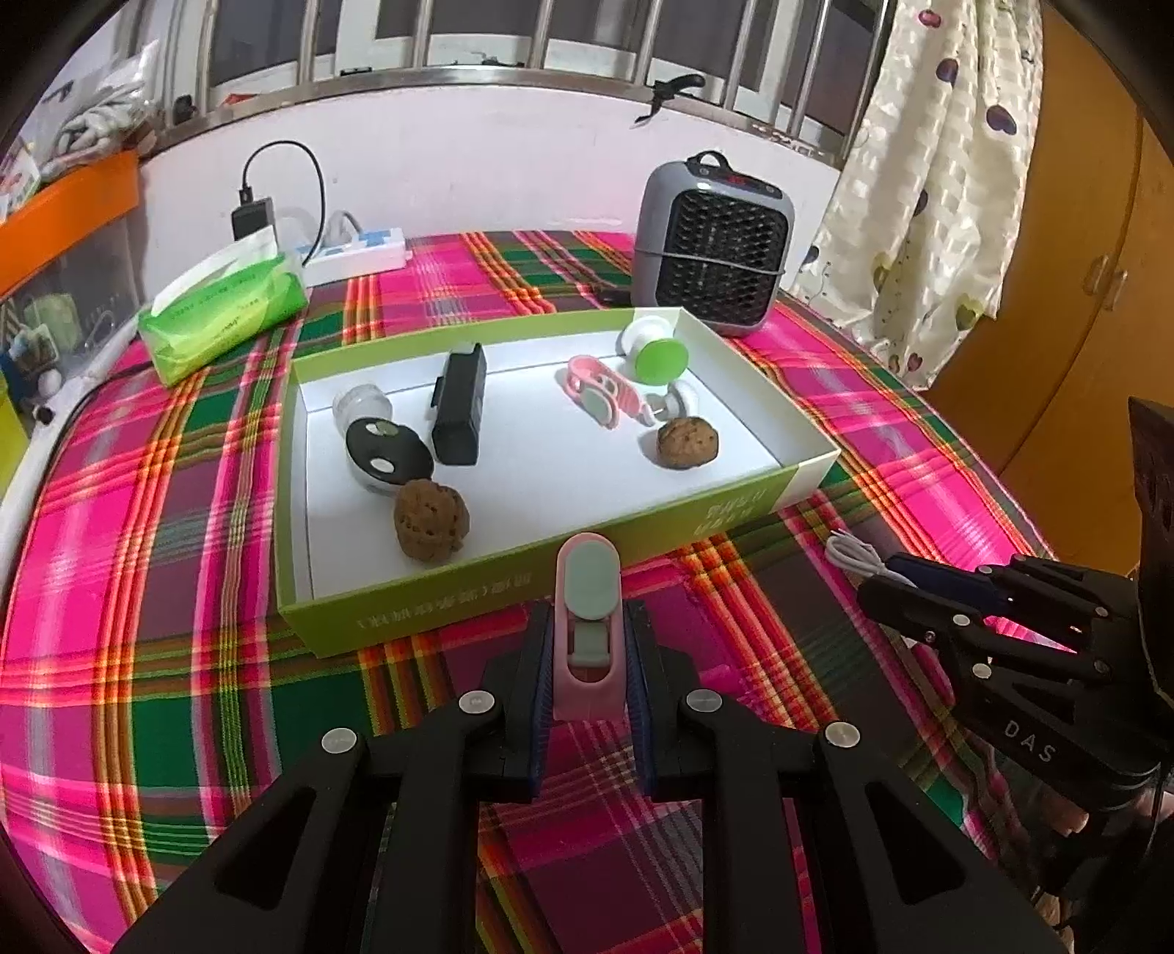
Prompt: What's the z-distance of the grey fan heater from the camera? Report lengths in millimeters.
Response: 268

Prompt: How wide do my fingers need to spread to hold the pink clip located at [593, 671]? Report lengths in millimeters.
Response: 17

